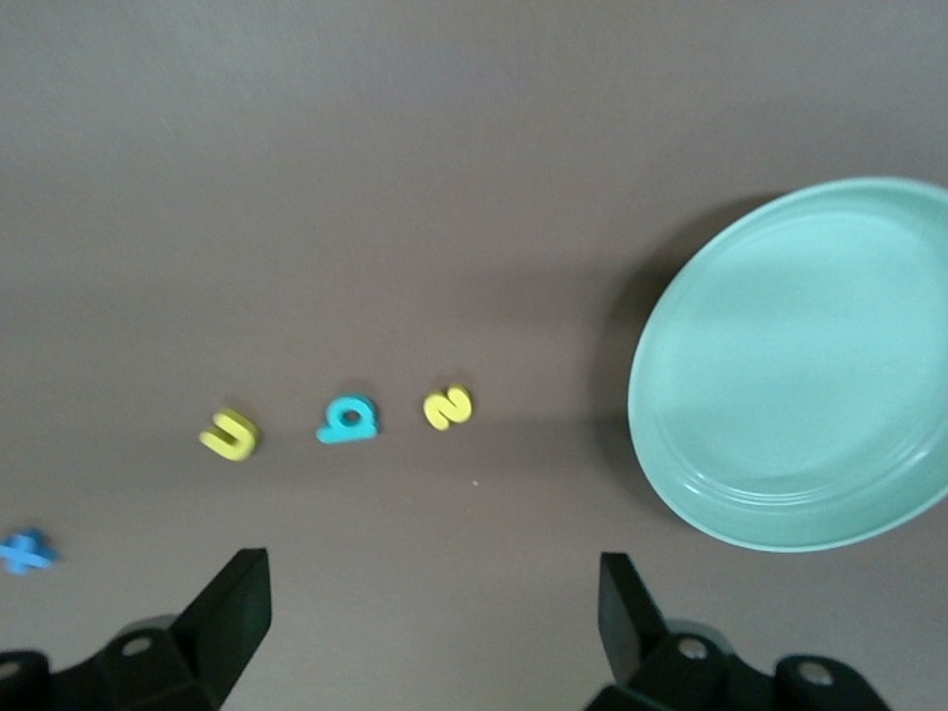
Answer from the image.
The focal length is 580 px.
Q: How far the fingers are from the pale mint-green plate located at 788,388?
A. 80 millimetres
B. 137 millimetres
C. 401 millimetres
D. 234 millimetres
A: D.
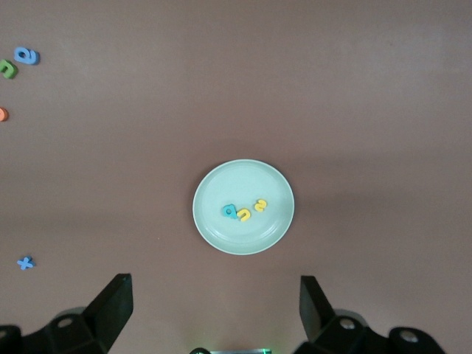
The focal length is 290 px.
Q: How far the fingers are from the pale mint-green plate located at 240,182?
A. 405 millimetres
B. 722 millimetres
C. 227 millimetres
D. 1287 millimetres
A: A.
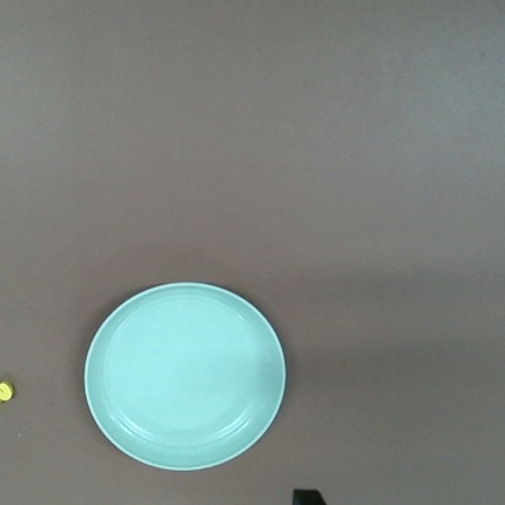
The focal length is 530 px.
Q: How far the fingers are from the pale mint-green plate located at 183,368?
A. 849 millimetres
B. 257 millimetres
C. 383 millimetres
D. 570 millimetres
A: C.
